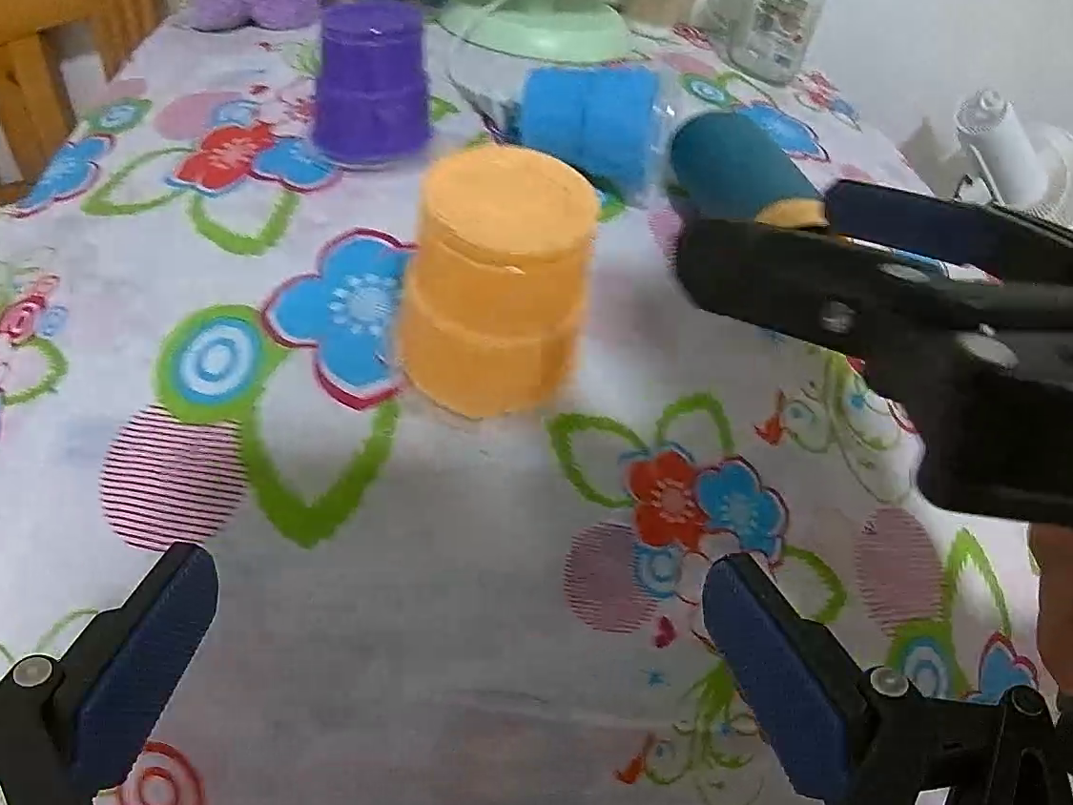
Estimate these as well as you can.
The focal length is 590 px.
If they were matching objects, which would take up more pixels in this wrist-camera shot, the purple cup located at (371, 82) or the orange cup located at (498, 278)? The orange cup
Which way should the purple cup located at (371, 82) slide to reach the nearer side edge of the photo, right or left? Left
